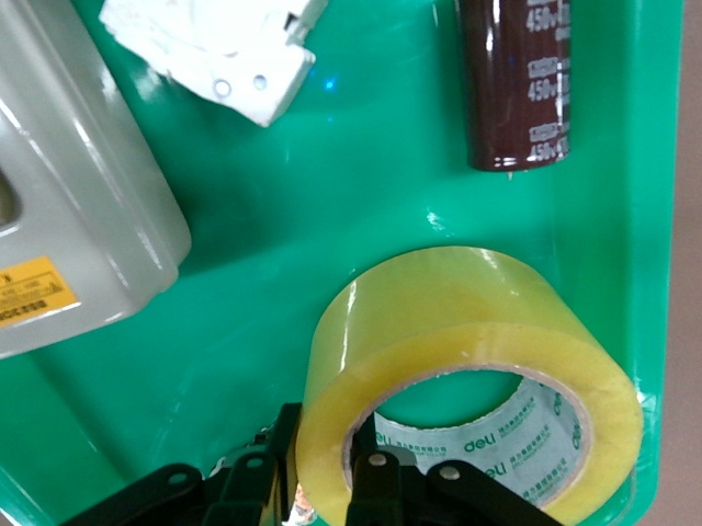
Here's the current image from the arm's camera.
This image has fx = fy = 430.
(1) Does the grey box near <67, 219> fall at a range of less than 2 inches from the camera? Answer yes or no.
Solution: No.
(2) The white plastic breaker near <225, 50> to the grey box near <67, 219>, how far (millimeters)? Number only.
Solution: 54
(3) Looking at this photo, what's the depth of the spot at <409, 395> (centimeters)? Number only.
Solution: 18.6
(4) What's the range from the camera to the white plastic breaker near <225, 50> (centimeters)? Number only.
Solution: 9.7
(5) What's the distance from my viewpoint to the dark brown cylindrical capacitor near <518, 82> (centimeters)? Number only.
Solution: 10.7
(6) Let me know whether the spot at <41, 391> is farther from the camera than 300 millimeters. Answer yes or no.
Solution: No.
